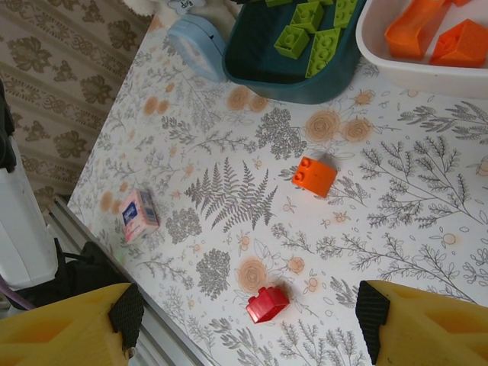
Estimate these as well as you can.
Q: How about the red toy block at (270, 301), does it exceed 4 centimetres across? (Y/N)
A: N.
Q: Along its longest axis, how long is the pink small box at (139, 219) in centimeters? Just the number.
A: 8.2
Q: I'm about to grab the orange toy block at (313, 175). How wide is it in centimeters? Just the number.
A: 3.9
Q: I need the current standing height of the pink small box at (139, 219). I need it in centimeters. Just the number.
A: 2.8
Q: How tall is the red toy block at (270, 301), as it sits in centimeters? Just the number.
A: 3.1
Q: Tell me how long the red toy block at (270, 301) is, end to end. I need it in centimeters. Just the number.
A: 4.1
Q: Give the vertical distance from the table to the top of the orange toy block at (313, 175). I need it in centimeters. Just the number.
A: 3.3
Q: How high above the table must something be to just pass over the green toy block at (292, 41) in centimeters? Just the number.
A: 2.7
